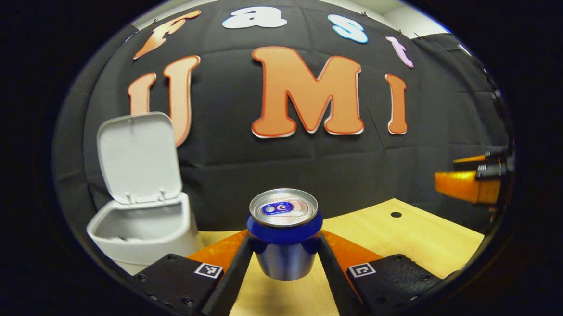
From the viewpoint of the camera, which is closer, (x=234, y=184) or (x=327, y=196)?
(x=234, y=184)

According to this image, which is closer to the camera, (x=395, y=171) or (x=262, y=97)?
(x=262, y=97)

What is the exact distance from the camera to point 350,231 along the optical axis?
0.501 metres

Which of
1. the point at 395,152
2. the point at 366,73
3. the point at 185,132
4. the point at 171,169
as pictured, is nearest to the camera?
the point at 171,169

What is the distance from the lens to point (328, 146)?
1.606ft

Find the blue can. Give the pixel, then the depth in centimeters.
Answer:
(284, 238), 9.3 centimeters

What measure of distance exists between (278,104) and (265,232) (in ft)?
1.302

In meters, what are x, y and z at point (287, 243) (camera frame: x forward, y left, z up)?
(0.091, -0.004, -0.067)

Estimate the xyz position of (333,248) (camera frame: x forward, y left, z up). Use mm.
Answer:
(94, -39, -78)

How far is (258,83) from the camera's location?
0.398 metres

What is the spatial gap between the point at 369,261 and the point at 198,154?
1.562ft

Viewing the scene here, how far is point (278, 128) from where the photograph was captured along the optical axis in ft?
1.435

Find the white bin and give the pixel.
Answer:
(142, 229)

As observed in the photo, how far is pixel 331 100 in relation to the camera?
0.442 meters

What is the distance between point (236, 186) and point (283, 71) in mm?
430

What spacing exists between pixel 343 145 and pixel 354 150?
5.7cm

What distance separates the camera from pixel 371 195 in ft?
1.992

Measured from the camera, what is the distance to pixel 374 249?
364 mm

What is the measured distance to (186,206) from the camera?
25.1 centimetres

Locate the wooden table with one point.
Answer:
(423, 238)
